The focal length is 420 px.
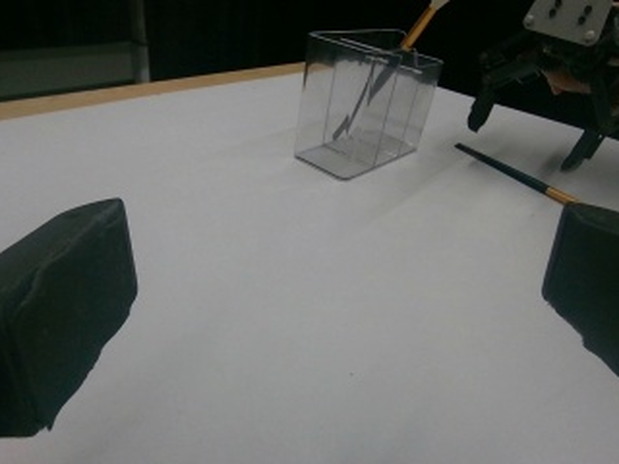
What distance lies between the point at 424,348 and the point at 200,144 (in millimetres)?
263

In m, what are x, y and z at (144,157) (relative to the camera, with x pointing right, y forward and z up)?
(-0.134, 0.338, 0.060)

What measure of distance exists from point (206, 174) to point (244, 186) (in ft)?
0.111

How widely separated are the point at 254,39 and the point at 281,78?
4.079ft

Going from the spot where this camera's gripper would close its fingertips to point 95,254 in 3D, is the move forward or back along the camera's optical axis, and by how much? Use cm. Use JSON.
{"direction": "back", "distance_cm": 3.9}

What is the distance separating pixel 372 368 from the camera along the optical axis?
0.637 feet

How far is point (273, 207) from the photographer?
11.76 inches

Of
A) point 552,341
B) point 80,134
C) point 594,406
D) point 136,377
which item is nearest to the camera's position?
point 136,377

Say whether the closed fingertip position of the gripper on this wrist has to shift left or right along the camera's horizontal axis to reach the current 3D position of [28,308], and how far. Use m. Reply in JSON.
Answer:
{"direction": "left", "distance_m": 0.049}

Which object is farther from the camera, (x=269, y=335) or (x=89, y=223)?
(x=269, y=335)

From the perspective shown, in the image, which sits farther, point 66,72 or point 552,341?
point 66,72

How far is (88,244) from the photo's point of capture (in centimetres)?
7.0

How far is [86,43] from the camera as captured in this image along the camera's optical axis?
161.5 centimetres

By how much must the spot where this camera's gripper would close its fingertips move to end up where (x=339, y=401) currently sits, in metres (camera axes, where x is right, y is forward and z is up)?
(0.003, 0.066, -0.070)

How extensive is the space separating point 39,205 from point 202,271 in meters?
0.122

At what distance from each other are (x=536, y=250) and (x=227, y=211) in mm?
221

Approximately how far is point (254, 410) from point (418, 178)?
264 millimetres

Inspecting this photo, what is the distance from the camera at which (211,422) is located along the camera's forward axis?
162 millimetres

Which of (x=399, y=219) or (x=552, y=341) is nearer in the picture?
(x=552, y=341)

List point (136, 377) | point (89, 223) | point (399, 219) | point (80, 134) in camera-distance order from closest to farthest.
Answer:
1. point (89, 223)
2. point (136, 377)
3. point (399, 219)
4. point (80, 134)

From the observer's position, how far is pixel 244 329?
20.3cm

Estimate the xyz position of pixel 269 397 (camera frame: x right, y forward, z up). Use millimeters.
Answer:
(-17, 174, -69)

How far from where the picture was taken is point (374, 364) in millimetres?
196

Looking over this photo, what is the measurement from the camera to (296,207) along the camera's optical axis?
30.3cm

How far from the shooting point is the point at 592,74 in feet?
1.112

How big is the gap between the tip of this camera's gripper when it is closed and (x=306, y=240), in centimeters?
16.0

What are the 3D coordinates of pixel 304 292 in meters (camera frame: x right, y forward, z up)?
(-0.003, 0.231, -0.033)
